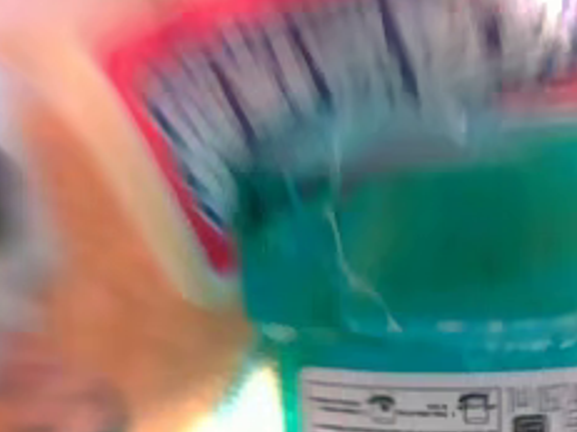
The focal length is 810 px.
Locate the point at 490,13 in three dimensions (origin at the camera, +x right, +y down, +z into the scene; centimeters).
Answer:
(3.1, -3.1, 12.3)

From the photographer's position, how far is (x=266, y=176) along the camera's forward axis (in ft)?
0.428

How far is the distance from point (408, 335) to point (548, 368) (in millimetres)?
22

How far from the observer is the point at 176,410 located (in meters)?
0.126

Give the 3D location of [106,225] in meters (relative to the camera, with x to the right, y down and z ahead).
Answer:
(-0.025, 0.002, 0.125)

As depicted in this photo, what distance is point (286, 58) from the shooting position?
0.423ft

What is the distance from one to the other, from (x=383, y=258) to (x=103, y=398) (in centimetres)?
4.5

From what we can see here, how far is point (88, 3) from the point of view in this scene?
12.9 centimetres

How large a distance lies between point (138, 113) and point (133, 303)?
2.8 cm

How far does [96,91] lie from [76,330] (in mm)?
34

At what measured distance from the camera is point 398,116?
12.5 centimetres

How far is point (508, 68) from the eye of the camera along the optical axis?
123 mm

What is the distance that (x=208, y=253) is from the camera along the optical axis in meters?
0.130

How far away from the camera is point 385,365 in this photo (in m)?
0.122

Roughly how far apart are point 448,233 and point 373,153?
1.7 cm

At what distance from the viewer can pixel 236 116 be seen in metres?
0.130

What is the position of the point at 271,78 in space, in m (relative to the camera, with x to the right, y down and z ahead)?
(-0.002, -0.021, 0.130)

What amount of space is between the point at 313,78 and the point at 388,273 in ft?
0.105
